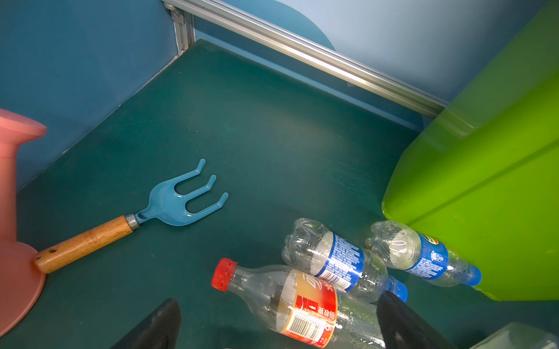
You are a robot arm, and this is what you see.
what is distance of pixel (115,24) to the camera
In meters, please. 0.318 meters
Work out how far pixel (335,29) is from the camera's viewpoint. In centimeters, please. 39.5 centimeters
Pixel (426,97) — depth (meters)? 0.401 meters
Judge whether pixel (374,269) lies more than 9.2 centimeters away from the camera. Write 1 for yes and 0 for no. 1
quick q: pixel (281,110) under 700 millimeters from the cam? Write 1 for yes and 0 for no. 1
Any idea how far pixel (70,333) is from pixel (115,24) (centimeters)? 40.5 centimeters
